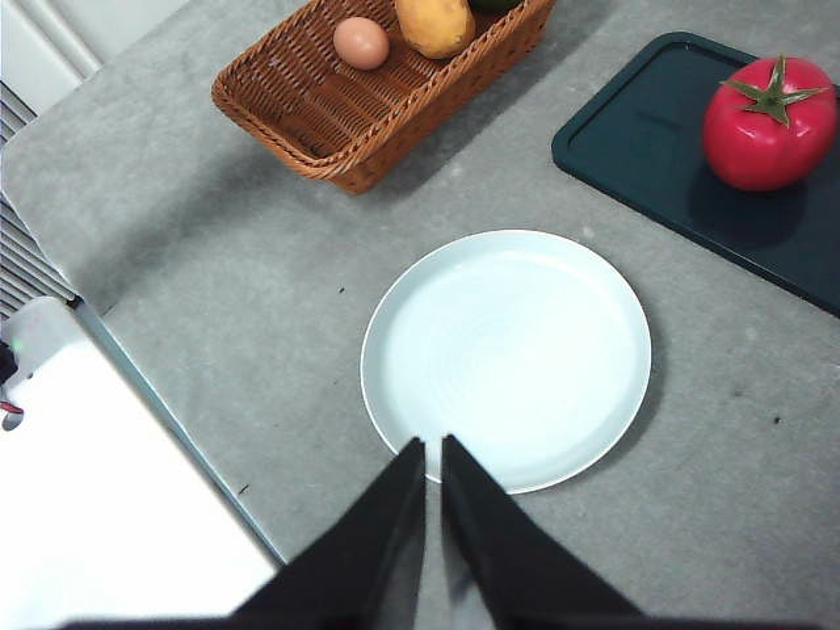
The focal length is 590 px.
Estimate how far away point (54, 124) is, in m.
0.672
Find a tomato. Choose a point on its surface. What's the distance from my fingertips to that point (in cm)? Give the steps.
Where the fingertips would meet: pixel (435, 455), depth ≈ 12.3 cm
Tomato: pixel (771, 121), depth ≈ 35.4 cm
Forward = object depth − fingertip depth = 35.4 − 12.3 = 23.1 cm
Right of the fingertips ≈ 20.2 cm
Down from the fingertips ≈ -14.4 cm
Distance = √(forward² + right² + down²) = √(23.1² + 20.2² + (-14.4)²) = 33.9 cm
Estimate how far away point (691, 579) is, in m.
0.306
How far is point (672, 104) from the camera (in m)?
0.458
